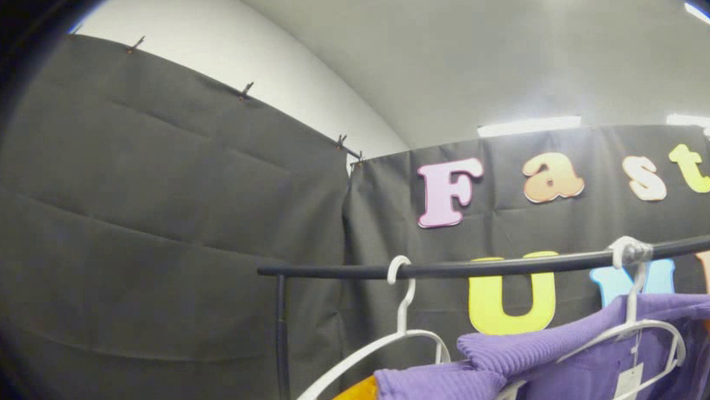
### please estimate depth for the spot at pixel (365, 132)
around 2.26 metres

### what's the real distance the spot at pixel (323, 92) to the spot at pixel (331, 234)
around 1.31 metres

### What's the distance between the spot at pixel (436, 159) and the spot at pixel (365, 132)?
around 1.14 metres

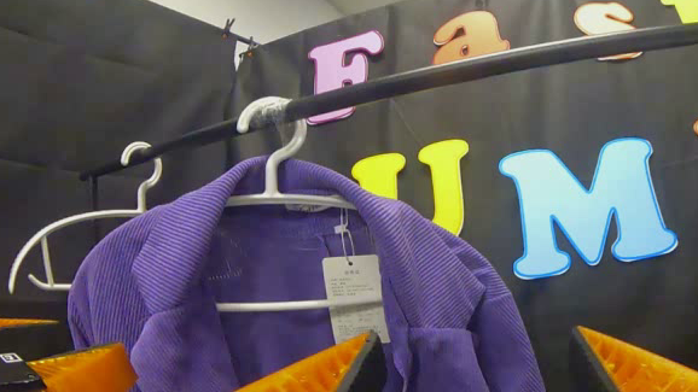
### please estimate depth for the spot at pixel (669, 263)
around 0.54 metres

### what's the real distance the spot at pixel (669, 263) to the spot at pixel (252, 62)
around 1.47 metres

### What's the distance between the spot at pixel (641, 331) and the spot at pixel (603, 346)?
around 0.66 metres

